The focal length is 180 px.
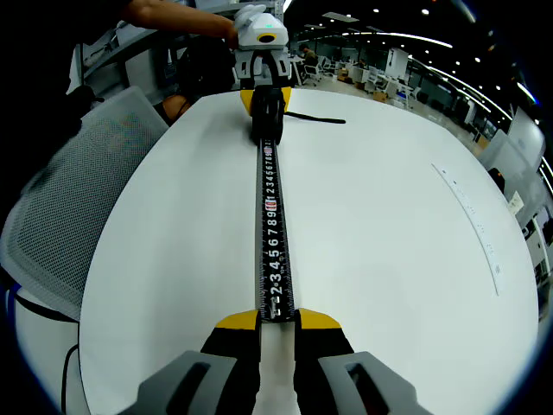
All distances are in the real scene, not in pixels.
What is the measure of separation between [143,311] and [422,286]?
26.4 cm

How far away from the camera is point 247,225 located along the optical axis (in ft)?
0.562

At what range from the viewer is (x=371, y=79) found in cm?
296.6

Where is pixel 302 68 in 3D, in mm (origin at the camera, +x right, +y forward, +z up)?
(490, 2796, 3162)

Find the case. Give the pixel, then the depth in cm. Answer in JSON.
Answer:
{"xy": [266, 105], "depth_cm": 21.3}

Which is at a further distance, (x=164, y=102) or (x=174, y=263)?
(x=164, y=102)

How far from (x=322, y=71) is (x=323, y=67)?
0.168m

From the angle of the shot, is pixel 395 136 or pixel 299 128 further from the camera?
pixel 395 136

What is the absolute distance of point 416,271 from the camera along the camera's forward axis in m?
0.144

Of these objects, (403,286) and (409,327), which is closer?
(409,327)

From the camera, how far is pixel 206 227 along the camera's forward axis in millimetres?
168

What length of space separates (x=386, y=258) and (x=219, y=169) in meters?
0.221

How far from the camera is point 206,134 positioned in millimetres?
287

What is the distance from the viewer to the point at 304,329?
0.256 ft

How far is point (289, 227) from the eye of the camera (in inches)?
6.75

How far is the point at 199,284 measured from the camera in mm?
135

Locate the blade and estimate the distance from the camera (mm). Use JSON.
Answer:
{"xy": [271, 233], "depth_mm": 152}

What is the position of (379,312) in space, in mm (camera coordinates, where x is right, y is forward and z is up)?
(85, 123, -77)
